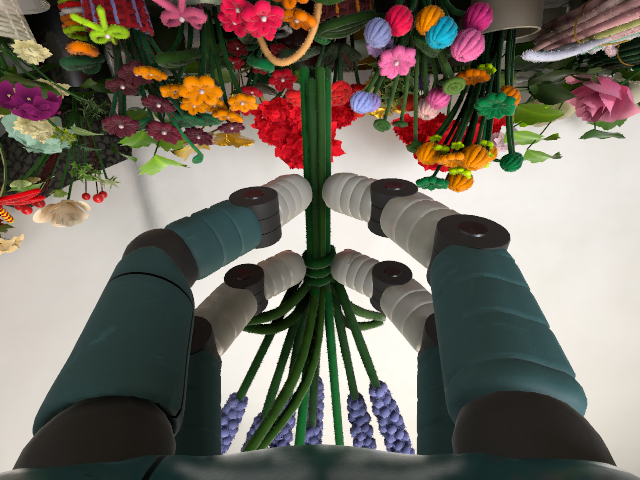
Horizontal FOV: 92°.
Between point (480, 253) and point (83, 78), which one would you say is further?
point (83, 78)

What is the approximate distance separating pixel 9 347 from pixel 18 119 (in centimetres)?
32.7

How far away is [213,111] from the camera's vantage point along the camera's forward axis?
364mm

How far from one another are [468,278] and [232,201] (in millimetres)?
71

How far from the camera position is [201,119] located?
373 millimetres

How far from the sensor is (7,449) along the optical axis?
17.35 inches

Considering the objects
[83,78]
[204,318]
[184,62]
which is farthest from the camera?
[83,78]

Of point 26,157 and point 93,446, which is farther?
point 26,157

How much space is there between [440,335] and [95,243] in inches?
27.71

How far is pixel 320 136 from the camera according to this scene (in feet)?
0.374

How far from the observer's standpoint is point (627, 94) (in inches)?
15.67

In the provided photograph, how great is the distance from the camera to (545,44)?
0.347 m

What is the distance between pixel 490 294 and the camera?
0.058 meters

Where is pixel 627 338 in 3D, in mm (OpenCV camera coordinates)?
(751, 241, 761)

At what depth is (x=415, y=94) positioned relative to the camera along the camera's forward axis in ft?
1.133

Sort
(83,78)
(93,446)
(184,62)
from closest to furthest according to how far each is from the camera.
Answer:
(93,446)
(184,62)
(83,78)

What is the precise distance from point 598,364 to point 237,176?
3.323 feet

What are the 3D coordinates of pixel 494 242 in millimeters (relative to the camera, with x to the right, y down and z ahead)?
(42, 1, 75)

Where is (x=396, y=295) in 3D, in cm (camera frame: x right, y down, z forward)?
(2.9, 2.1, 11.6)

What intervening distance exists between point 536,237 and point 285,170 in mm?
575

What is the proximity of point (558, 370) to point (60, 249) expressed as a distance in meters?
0.675

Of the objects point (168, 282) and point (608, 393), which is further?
point (608, 393)

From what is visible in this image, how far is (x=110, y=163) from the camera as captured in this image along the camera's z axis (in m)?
0.518
